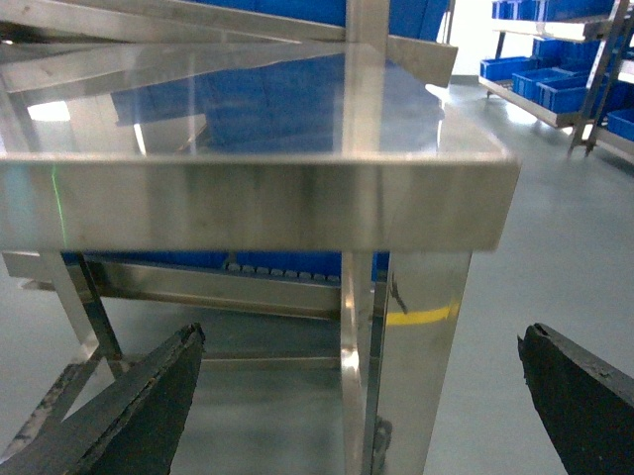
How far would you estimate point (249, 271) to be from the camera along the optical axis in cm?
97.9

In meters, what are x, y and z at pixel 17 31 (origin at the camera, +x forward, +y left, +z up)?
(0.655, 0.509, 0.356)

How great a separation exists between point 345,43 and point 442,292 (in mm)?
570

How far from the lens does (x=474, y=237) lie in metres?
0.182

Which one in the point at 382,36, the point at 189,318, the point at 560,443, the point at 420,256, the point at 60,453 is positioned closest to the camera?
the point at 60,453

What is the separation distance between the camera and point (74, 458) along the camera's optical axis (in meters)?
0.061

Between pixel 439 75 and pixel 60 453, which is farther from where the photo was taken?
pixel 439 75

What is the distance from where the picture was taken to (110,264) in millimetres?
918

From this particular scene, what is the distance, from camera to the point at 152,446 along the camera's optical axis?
0.079 m

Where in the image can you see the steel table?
[258,204]

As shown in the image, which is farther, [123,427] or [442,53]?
[442,53]

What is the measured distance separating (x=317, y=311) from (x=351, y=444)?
361 mm

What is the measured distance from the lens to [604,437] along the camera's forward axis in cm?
7.4

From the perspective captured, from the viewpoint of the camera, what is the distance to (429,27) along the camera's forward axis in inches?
27.71

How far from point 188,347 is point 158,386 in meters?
0.014

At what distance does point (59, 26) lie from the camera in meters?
0.637

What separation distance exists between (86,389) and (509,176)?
3.796ft

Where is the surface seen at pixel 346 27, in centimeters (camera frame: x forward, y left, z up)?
(63.6, -3.4, 35.3)
